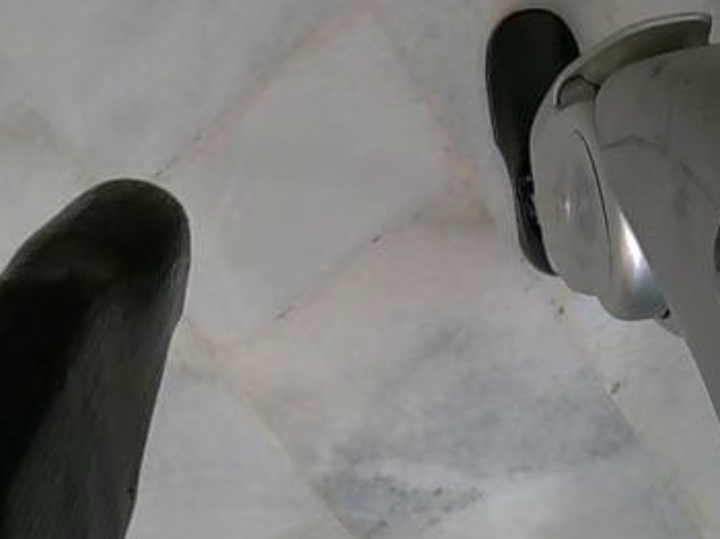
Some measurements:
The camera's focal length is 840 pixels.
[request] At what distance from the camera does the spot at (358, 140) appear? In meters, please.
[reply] It's about 0.618 m away.
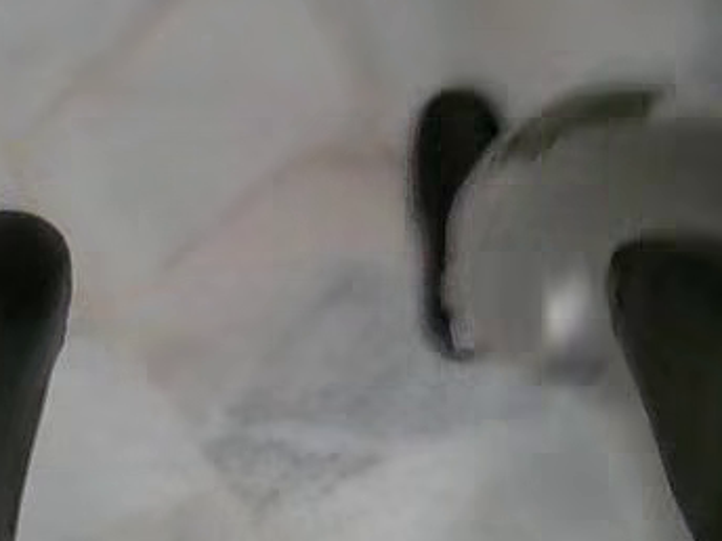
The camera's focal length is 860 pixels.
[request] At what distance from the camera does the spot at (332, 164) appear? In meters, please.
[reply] It's about 0.608 m away.
